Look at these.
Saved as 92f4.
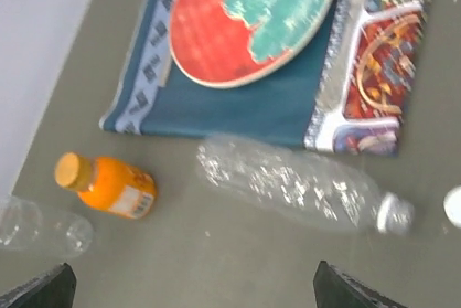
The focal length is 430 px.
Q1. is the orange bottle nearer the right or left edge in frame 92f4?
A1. Left

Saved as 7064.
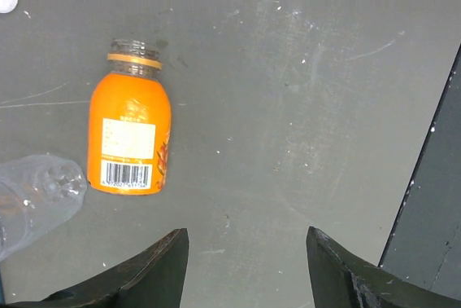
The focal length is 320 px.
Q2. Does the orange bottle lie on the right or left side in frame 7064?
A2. Left

